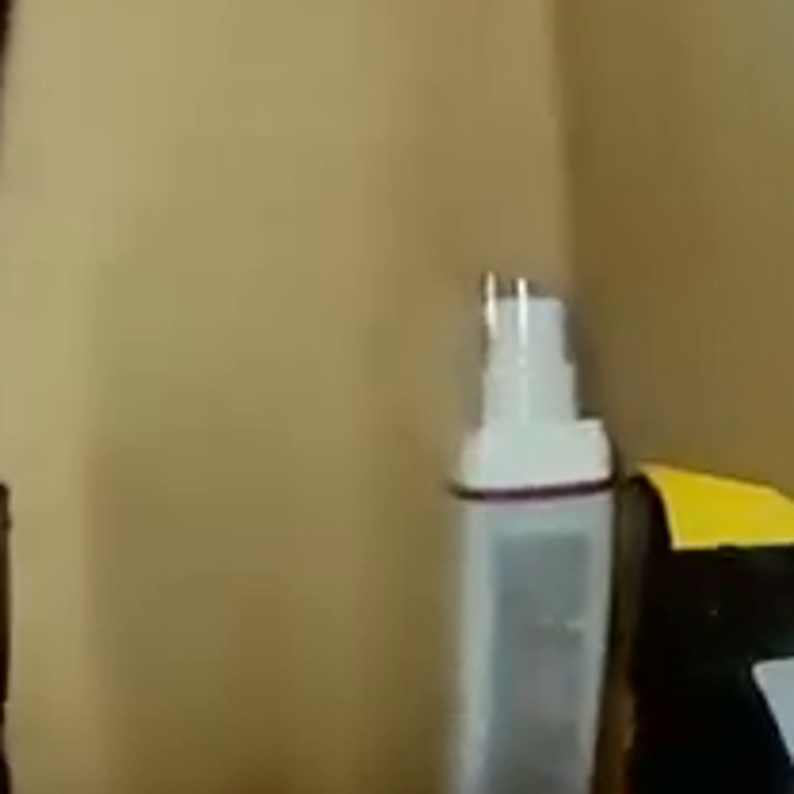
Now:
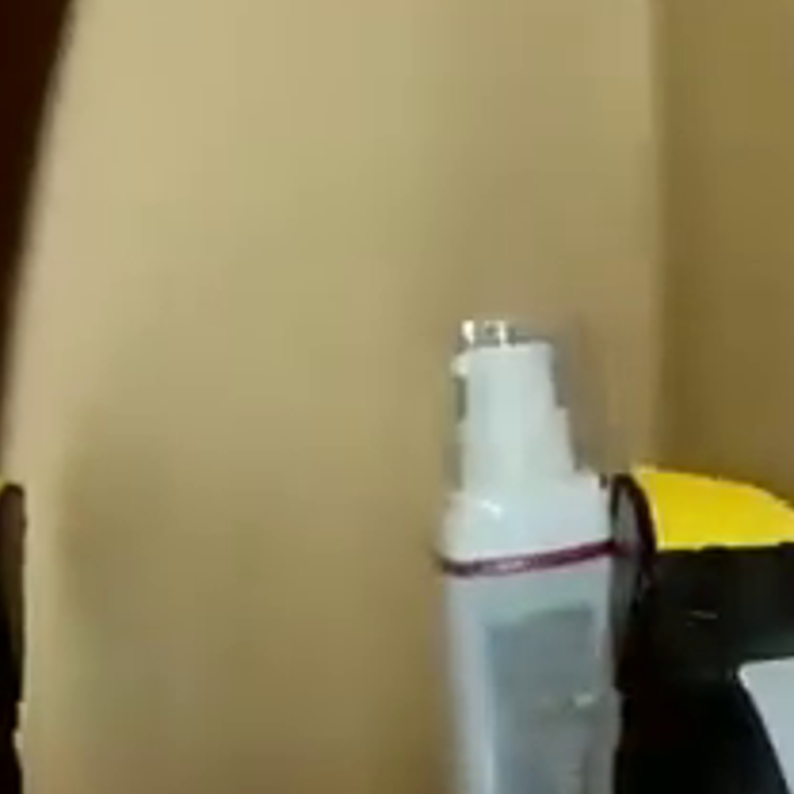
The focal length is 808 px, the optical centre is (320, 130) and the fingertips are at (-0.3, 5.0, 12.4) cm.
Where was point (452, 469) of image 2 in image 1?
[472, 411]
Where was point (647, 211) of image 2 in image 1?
[556, 187]
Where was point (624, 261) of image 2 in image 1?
[541, 234]
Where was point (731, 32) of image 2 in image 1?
[621, 8]
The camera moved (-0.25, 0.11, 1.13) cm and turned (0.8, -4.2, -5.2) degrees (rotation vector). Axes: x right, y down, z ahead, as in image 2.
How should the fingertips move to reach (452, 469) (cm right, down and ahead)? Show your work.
Match in image 1: (472, 411)
Lens distortion: too large to triangulate
Depth by eye ≈ 13.6 cm
Right of the camera ≈ 2.4 cm
Down from the camera ≈ 6.2 cm
Offset = (right, down, depth) − fingertips = (2.4, 6.2, 13.6) − (-0.3, 5.0, 12.4) = (2.7, 1.2, 1.2) cm
Is that point where the fingertips would close? maybe
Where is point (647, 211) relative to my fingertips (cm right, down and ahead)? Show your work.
Match in image 1: (556, 187)
Lens distortion: too large to triangulate
Depth by eye ≈ 15.5 cm
Right of the camera ≈ 6.7 cm
Down from the camera ≈ 1.7 cm
Offset = (right, down, depth) − fingertips = (6.7, 1.7, 15.5) − (-0.3, 5.0, 12.4) = (7.0, -3.3, 3.1) cm
Is that point where the fingertips would close? no
